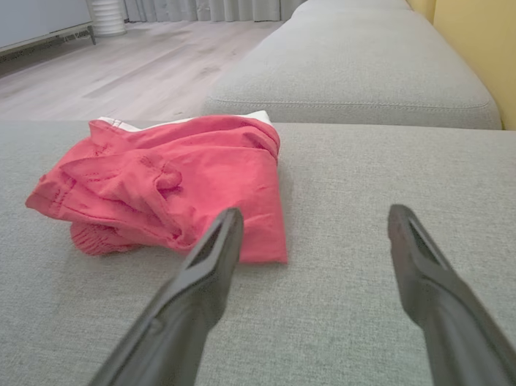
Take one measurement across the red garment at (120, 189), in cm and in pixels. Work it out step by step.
Actual size ~ 14.8 cm
Endpoints: (34, 189), (278, 189)
Apparent size = 278 - 34 = 244 px
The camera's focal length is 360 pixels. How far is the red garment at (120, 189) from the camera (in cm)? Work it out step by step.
Depth = focal length * actual size / apparent size = 360 * 14.8 / 244 = 21.8 cm
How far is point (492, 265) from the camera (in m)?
0.231
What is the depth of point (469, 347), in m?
0.065
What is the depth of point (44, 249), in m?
0.251
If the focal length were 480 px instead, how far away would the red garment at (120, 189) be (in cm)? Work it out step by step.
Depth = focal length * actual size / apparent size = 480 * 14.8 / 244 = 29.1 cm
